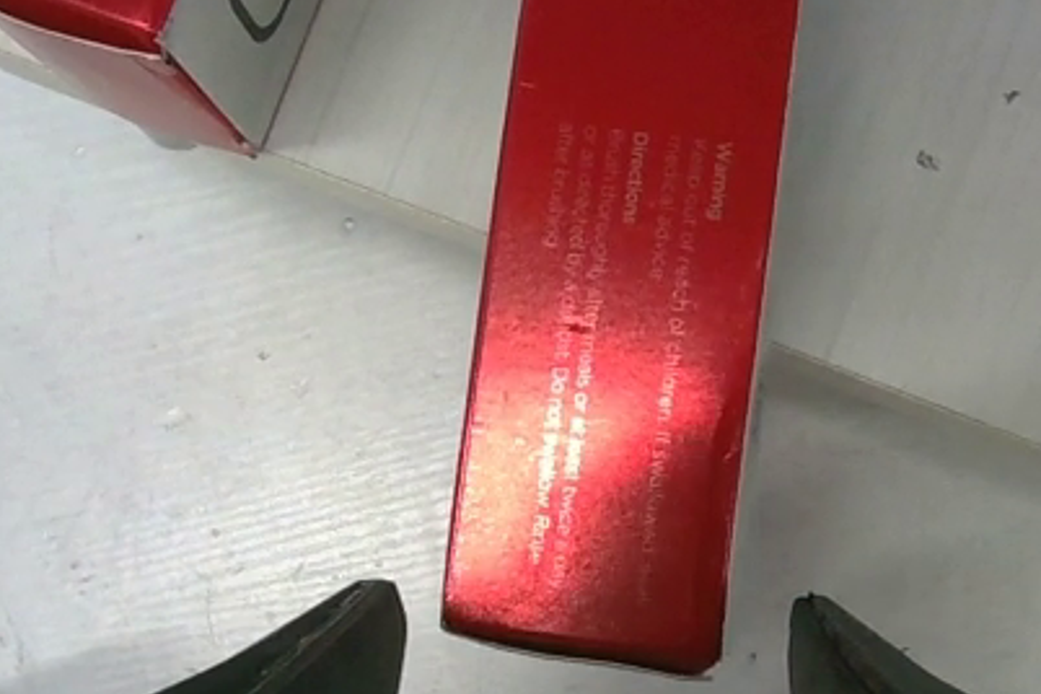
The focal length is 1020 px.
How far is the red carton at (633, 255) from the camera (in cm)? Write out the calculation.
True size: about 3.9 cm
Edge pixels: (490, 238), (765, 272)
Size in the image = sqrt((765 - 490)^2 + (272 - 238)^2) = 277 px
Depth = focal length * true size / size in the image = 1020 * 3.9 / 277 = 14.4 cm
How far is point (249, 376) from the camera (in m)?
0.256
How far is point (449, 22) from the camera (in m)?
0.193
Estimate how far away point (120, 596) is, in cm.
25.5
